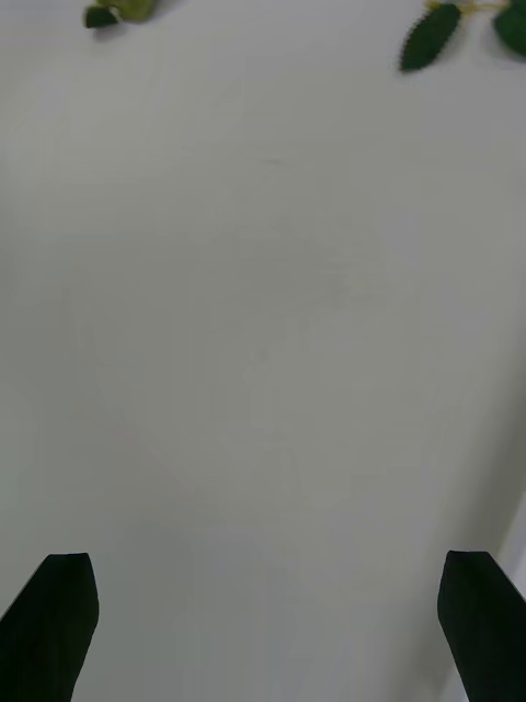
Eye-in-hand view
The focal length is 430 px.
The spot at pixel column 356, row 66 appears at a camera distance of 12.1 in.
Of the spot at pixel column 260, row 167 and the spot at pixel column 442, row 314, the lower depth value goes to the spot at pixel column 442, row 314.
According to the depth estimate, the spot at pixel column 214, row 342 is 12.4 in from the camera.
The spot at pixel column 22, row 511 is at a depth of 14.4 in.
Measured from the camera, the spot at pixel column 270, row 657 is 10.2 in away.
